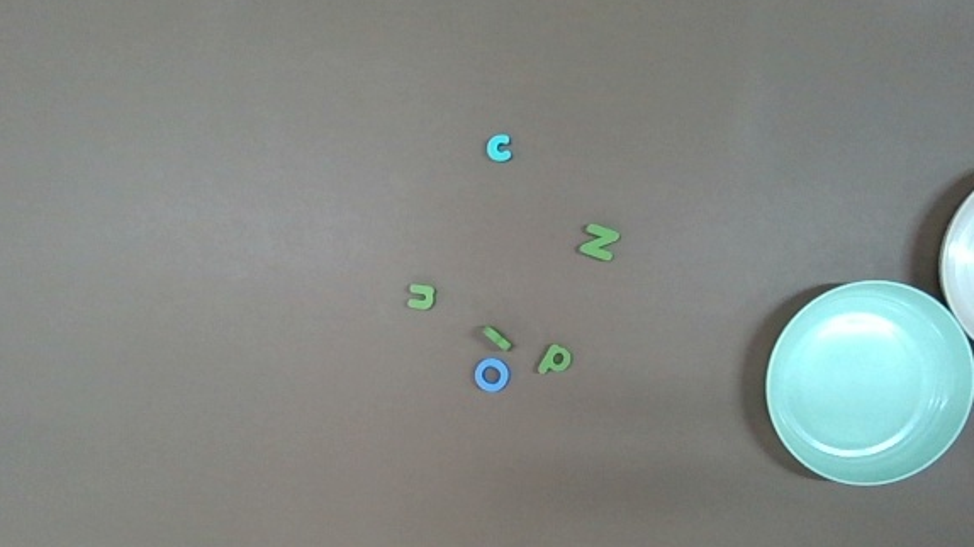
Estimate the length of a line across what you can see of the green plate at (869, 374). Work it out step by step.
Real size ≈ 19.8 cm
Opposite edges: (870, 282), (870, 484)
Size in pixels = 484 − 282 = 202 px
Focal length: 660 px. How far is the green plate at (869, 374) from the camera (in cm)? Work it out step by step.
Distance from the camera = focal length × real size ÷ size in pixels = 660 × 19.8 ÷ 202 = 64.7 cm
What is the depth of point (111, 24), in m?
0.643
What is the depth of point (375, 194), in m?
0.650
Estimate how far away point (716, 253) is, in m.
0.647
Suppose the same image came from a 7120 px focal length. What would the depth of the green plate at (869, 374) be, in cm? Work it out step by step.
Distance from the camera = focal length × real size ÷ size in pixels = 7120 × 19.8 ÷ 202 = 697.9 cm
